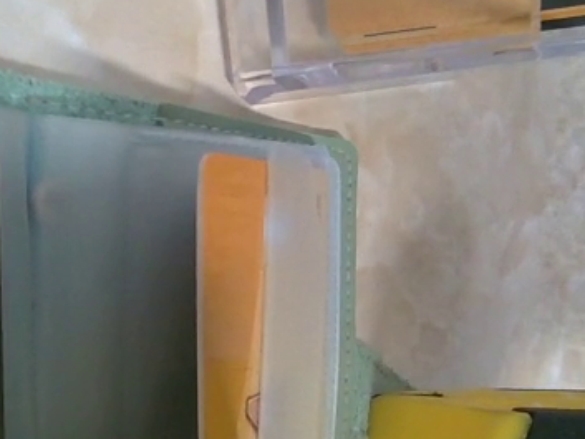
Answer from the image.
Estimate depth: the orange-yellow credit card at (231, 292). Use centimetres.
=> Roughly 8.9 centimetres from the viewpoint.
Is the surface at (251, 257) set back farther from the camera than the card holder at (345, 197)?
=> No.
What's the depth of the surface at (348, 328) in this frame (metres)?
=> Roughly 0.145 metres.
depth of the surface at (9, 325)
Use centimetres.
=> I'd say 7.6 centimetres.
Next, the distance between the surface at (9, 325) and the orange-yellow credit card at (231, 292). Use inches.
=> My estimate is 1.2 inches.
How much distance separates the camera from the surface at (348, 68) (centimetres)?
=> 14.6 centimetres, roughly.
